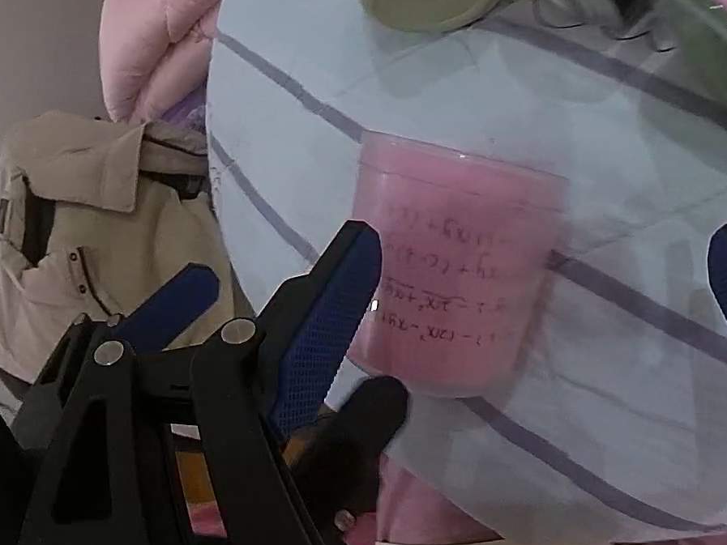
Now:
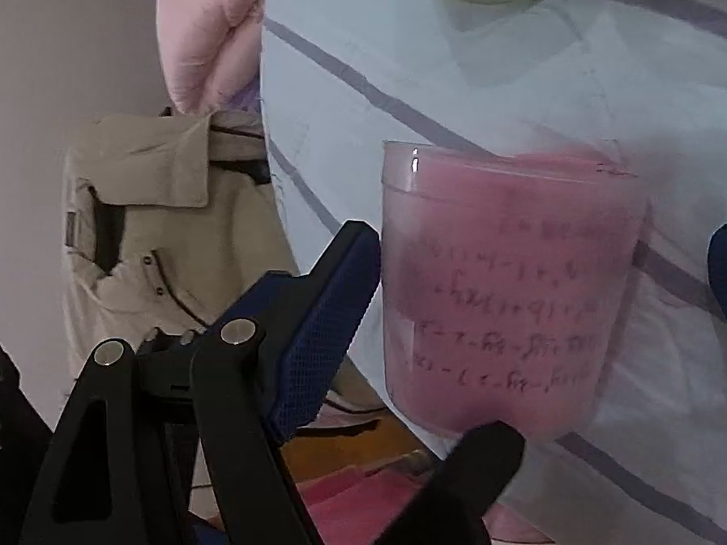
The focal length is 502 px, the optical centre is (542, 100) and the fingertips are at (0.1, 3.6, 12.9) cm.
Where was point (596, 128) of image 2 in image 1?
[478, 130]
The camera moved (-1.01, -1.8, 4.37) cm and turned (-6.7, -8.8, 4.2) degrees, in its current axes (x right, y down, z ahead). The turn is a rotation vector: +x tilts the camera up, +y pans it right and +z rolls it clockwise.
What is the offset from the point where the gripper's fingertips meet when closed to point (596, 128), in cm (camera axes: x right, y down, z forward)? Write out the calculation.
Match in image 1: (478, 130)
Lens distortion: small
Corrected for the turn = (478, 130) rotated by (6.7, 8.8, -4.2) degrees = (556, 73)
Disparity in y = 73 - 128 = -55 px
Pixels from centre = 73 - 100 = -27 px
Depth = (focal length * move down - pixels from centre * move ahead) / disparity = (502 * (-1.8) - (-27) * 4.37) / (-55) = (-903.6 - (-117.99)) / (-55) = -785.61 / (-55) = 14.3 cm
Right of the camera = (x - centre x) * depth / focal length = (596 - 542) * 14.3 / 502 = 1.5 cm
Down from the camera = (y - centre y) * depth / focal length = (128 - 100) * 14.3 / 502 = 0.8 cm
Offset = (right, down, depth) - fingertips = (1.5, 0.8, 14.3) - (0.1, 3.6, 12.9) = (1.4, -2.8, 1.4) cm
Between the fingers? no
